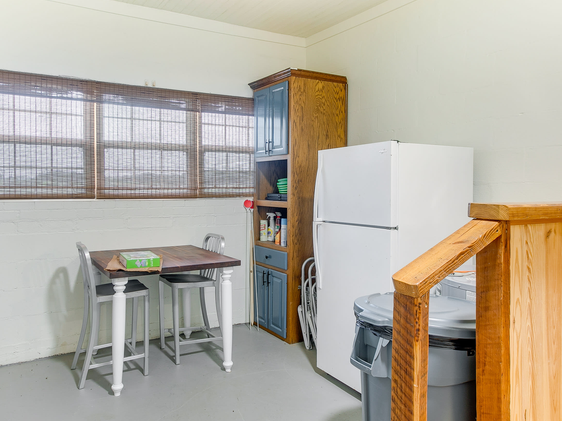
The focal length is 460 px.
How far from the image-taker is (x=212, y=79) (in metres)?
4.21

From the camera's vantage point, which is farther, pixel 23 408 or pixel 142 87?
pixel 142 87

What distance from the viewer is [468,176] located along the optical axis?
3037 mm

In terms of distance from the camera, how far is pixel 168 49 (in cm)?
399

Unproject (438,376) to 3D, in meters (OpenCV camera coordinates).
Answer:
(0.51, 0.54, 1.52)

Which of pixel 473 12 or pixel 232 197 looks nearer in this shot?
pixel 473 12

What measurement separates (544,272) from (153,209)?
3307mm

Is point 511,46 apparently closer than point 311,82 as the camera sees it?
Yes

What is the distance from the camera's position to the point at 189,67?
13.4 feet

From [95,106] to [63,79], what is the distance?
0.98 ft

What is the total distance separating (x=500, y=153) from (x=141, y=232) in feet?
9.27

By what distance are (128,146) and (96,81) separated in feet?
1.88

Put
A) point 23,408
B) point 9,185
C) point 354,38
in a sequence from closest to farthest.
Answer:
point 23,408
point 9,185
point 354,38

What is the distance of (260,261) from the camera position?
4.32m

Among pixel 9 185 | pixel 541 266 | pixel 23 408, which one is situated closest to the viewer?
pixel 541 266

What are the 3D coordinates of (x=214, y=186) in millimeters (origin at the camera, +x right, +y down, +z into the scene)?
(-621, -226, 4228)

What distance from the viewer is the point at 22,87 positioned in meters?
3.37

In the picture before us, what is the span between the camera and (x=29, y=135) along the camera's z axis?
3398 millimetres

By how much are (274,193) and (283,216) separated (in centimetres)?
26

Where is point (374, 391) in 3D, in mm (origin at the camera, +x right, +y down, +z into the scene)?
(378, 735, 1888)

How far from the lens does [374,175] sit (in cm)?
283

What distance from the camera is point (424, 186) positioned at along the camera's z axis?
2.86m

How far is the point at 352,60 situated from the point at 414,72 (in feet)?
2.49
